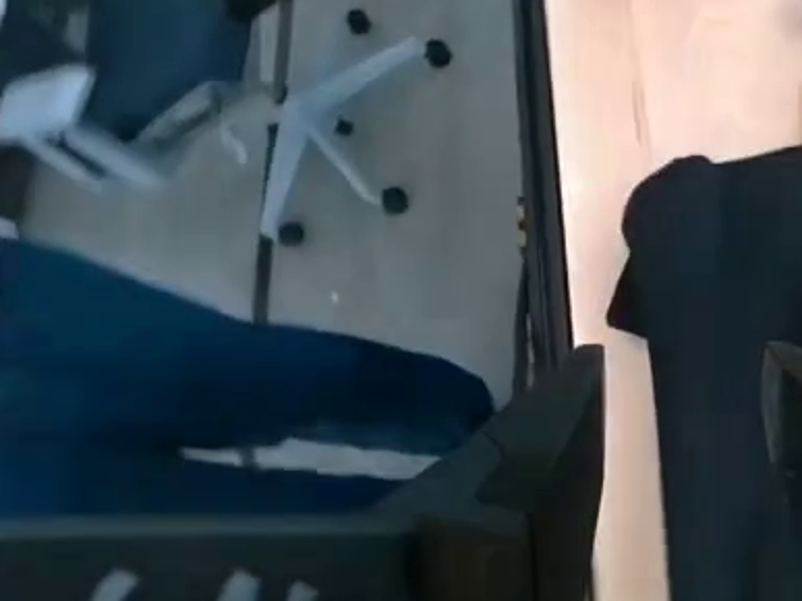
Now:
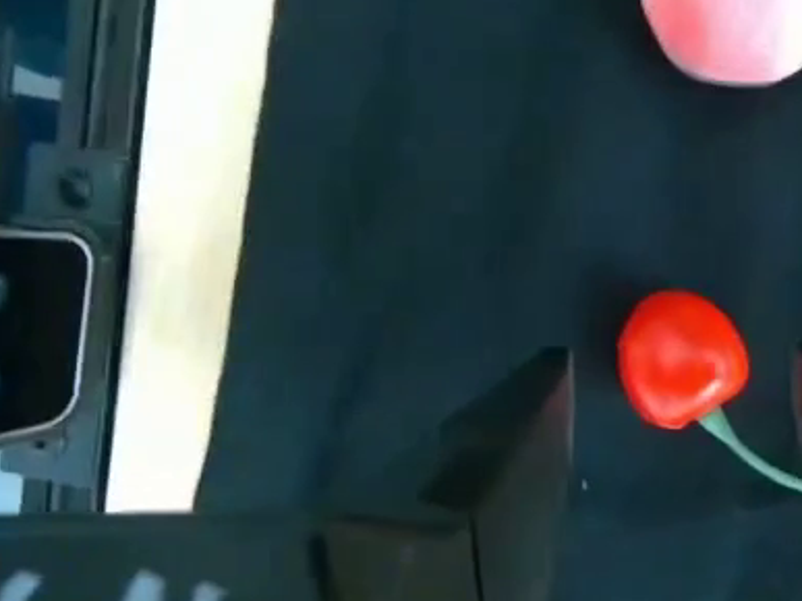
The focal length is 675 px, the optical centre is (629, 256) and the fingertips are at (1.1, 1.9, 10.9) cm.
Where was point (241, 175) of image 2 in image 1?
[656, 500]
